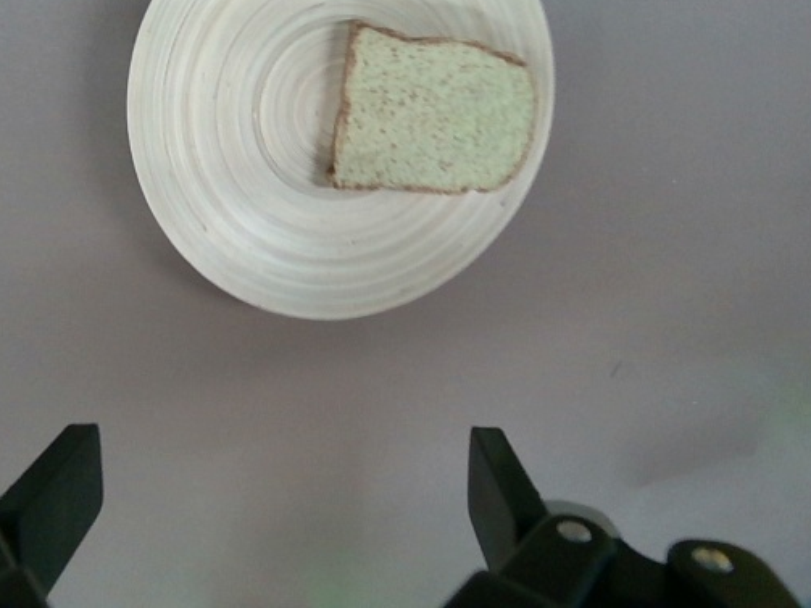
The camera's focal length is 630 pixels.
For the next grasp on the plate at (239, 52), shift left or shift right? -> left
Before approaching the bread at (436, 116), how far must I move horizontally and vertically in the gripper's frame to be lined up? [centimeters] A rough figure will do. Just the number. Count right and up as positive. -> (9, 12)
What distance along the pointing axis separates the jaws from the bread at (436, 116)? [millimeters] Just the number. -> 296
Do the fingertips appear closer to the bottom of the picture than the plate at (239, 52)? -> yes
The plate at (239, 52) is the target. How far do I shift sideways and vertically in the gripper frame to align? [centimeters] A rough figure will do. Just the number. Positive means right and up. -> (-5, 16)
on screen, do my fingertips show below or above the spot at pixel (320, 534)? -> above
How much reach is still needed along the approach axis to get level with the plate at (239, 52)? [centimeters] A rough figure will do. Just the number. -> 27
